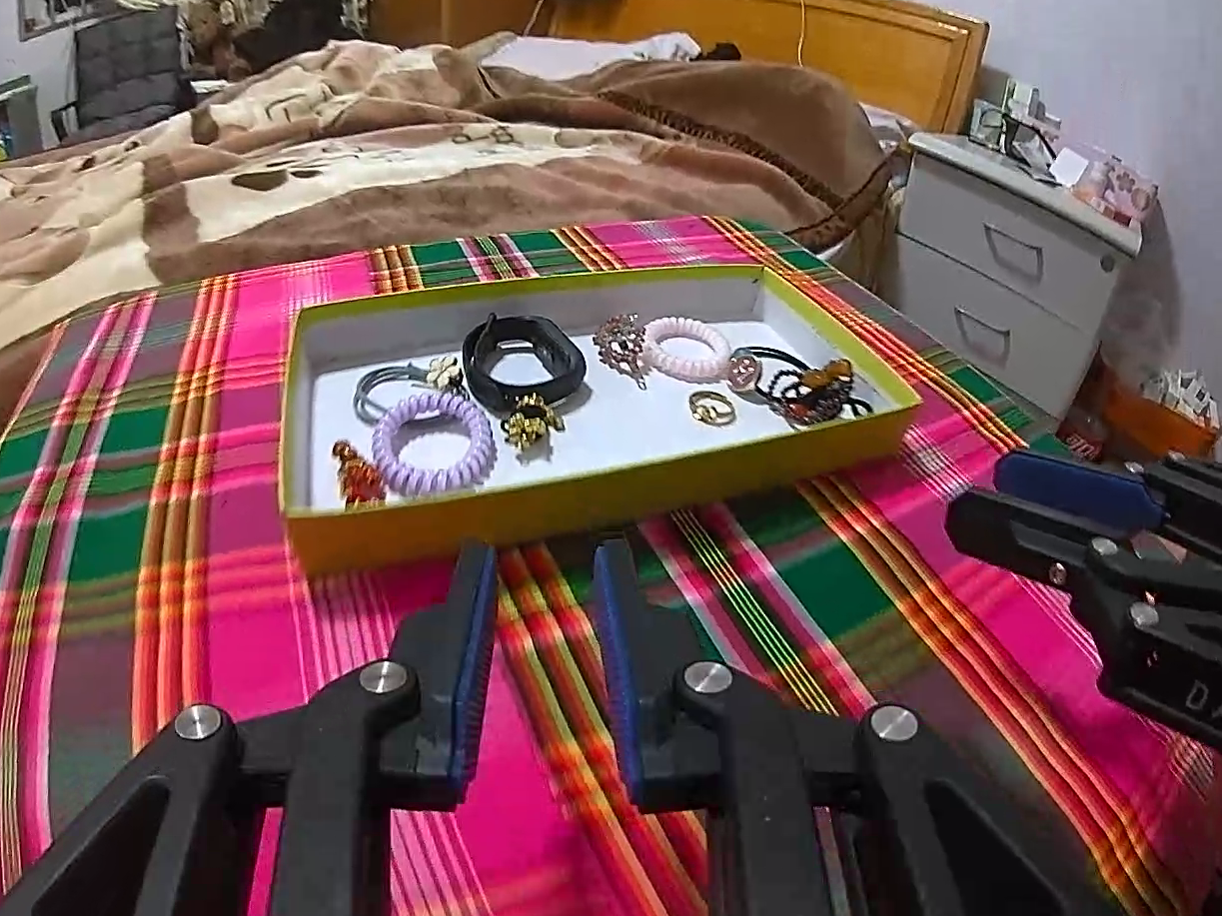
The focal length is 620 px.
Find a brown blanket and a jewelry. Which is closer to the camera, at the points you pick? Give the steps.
Brown blanket: at (361, 145), depth ≈ 91.5 cm
Jewelry: at (406, 478), depth ≈ 23.9 cm
Comparison: 23.9 < 91.5
Answer: jewelry
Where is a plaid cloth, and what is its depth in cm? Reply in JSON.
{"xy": [122, 577], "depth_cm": 19.1}
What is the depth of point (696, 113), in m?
0.946
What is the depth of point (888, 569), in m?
0.218
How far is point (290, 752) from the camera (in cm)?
6.6
